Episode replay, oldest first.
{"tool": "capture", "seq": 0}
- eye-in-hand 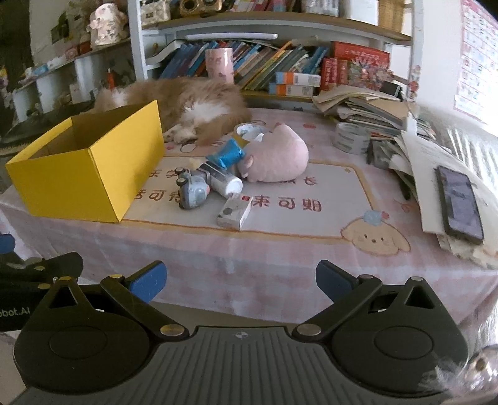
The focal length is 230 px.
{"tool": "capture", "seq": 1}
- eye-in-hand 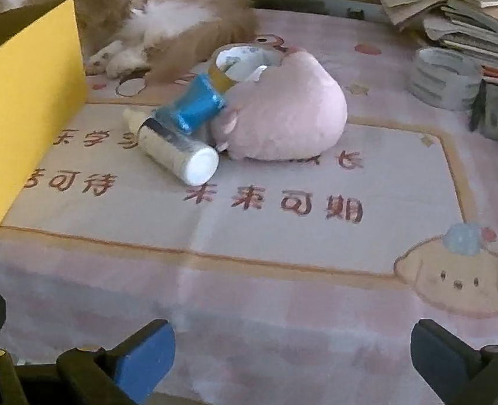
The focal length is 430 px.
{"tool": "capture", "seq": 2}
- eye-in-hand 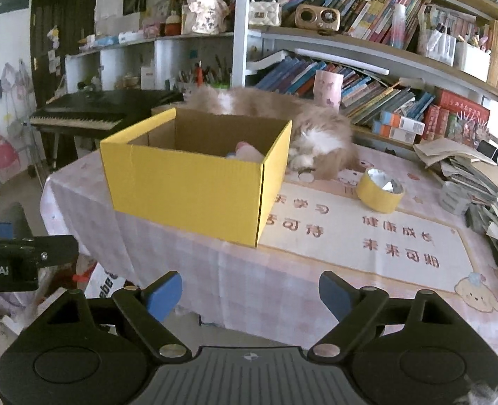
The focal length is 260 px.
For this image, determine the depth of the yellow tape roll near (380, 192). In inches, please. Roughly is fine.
About 16 inches
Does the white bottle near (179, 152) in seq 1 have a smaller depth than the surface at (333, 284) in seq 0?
No
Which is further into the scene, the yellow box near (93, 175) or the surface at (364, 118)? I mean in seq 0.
The surface at (364, 118)
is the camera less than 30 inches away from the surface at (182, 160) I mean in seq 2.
Yes
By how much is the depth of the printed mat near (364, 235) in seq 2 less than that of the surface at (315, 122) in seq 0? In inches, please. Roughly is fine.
9 inches
